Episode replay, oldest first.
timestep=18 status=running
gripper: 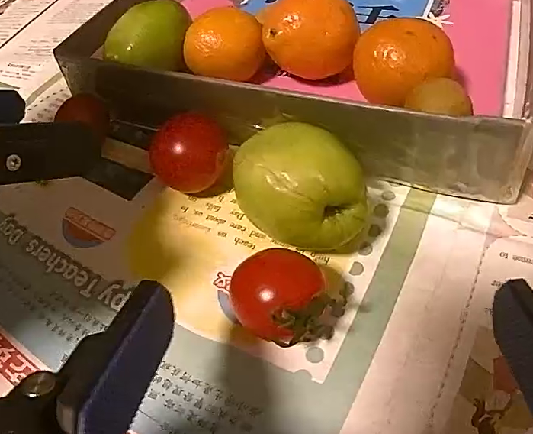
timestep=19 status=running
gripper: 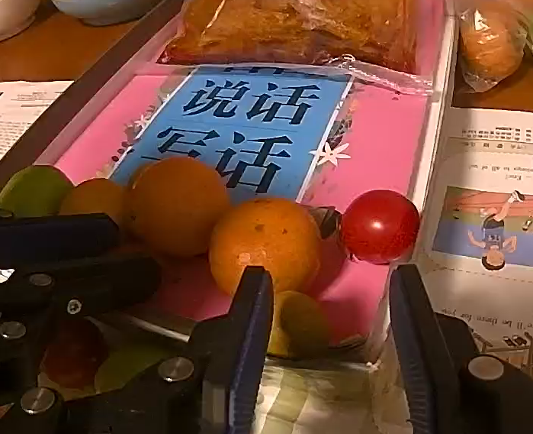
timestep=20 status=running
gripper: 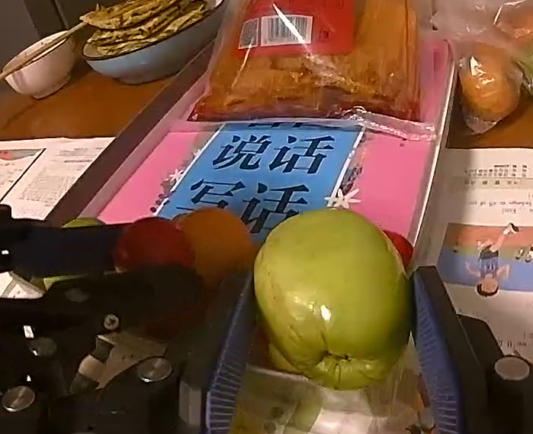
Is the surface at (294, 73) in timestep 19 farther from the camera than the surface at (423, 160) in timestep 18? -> yes
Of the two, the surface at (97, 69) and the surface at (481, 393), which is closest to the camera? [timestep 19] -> the surface at (481, 393)
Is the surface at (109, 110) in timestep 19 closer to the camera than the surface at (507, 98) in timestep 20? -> no
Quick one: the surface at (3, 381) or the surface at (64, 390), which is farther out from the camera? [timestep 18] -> the surface at (3, 381)
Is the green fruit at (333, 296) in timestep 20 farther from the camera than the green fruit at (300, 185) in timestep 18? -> no
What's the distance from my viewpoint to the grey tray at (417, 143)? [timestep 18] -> about 5.9 in
